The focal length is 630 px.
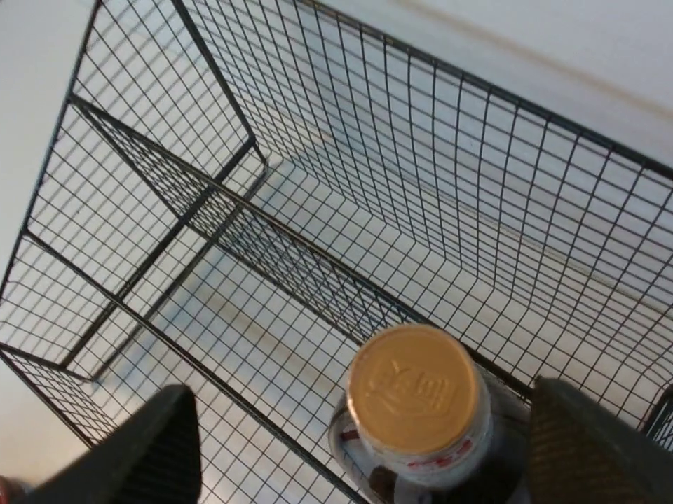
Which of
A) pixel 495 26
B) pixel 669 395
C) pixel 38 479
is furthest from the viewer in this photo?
pixel 38 479

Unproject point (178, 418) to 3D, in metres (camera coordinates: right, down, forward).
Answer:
(-0.026, 0.028, 0.106)

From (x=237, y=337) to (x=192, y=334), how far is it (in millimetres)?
36

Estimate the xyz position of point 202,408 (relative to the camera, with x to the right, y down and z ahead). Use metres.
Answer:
(-0.100, 0.117, 0.474)

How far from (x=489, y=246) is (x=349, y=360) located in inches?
5.05

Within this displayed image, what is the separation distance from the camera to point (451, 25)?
31.8 cm

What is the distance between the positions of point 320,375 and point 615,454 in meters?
0.38

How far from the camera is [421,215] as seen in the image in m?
0.47

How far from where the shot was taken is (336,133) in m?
0.48

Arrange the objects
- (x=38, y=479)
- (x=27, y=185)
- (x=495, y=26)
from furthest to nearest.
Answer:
(x=27, y=185) → (x=38, y=479) → (x=495, y=26)

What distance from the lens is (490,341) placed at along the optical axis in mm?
435

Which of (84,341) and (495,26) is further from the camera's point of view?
(84,341)

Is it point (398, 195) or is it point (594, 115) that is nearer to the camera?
point (594, 115)

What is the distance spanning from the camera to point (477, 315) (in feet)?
1.46

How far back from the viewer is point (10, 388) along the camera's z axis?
50.7 centimetres

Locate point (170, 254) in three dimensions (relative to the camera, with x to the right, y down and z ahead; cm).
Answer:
(-13.4, 0.2, 51.5)

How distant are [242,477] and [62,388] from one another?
14.1cm

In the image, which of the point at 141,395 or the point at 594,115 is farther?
the point at 141,395

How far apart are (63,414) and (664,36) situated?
37.4 cm

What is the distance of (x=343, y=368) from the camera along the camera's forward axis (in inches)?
17.86

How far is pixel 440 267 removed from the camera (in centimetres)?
46.4

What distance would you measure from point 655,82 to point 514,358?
21.5 cm

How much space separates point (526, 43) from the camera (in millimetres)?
296
